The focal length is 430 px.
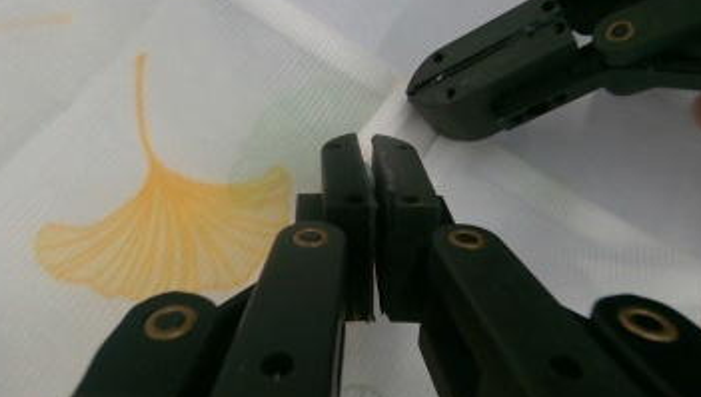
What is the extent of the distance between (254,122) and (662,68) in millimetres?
93

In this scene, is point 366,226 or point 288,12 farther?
point 288,12

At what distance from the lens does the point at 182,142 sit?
4.21 inches

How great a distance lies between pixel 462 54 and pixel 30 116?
0.344ft

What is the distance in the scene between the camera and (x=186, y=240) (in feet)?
0.328

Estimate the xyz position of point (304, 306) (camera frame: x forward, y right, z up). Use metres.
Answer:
(0.051, -0.005, -0.013)

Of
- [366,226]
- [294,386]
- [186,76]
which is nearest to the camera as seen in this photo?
[294,386]

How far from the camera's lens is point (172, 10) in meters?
0.118

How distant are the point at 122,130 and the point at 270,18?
0.055m

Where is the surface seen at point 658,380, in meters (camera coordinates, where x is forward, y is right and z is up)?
(0.047, 0.032, -0.019)

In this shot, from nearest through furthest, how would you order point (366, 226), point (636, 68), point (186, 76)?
point (366, 226) < point (636, 68) < point (186, 76)

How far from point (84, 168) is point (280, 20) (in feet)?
0.227

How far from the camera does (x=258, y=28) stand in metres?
0.125

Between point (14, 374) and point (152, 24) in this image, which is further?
point (152, 24)

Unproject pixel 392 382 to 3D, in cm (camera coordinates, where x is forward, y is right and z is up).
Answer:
(10.5, 1.0, -4.4)

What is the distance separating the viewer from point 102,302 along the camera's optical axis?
3.58 inches

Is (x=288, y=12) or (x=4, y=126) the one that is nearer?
(x=4, y=126)

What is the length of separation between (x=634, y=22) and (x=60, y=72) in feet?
0.429

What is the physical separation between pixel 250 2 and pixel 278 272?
3.96 inches

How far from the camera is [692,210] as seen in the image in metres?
0.156

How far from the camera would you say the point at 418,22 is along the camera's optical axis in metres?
0.145

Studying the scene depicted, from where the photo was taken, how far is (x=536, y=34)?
97 millimetres

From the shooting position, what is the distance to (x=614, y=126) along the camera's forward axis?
158 millimetres
